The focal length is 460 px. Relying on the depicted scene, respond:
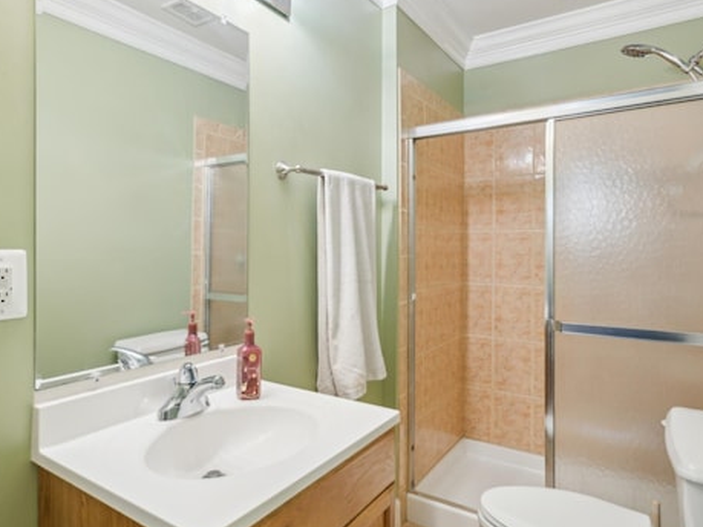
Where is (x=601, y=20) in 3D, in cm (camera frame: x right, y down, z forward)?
(126, -124, 252)

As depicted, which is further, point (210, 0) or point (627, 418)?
point (627, 418)

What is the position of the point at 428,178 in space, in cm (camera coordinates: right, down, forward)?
(38, -44, 244)

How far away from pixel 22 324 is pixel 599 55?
2.86 meters

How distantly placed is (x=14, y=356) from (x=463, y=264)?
255 cm

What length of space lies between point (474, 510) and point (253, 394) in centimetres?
142

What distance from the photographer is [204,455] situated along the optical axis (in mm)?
1093

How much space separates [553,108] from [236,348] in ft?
5.01

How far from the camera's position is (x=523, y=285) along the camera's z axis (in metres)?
2.86

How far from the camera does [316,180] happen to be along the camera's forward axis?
5.44 feet

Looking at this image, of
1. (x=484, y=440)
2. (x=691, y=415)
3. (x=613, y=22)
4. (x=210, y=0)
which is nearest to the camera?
(x=210, y=0)

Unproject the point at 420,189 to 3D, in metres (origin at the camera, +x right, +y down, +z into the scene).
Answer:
(0.33, -0.37, 2.33)

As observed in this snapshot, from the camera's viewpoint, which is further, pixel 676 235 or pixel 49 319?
pixel 676 235

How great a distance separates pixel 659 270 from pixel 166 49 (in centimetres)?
181

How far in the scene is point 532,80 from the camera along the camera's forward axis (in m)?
2.74

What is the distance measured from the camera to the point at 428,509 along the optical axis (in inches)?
85.4

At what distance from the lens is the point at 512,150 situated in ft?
9.43

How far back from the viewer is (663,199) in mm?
1806

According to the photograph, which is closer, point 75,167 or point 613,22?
point 75,167

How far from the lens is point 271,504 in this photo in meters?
0.76

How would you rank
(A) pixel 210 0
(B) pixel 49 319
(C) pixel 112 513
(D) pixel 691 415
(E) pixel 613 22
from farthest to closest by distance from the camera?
(E) pixel 613 22 → (D) pixel 691 415 → (A) pixel 210 0 → (B) pixel 49 319 → (C) pixel 112 513

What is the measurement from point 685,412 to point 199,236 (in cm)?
156

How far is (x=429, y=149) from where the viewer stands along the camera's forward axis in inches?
96.6
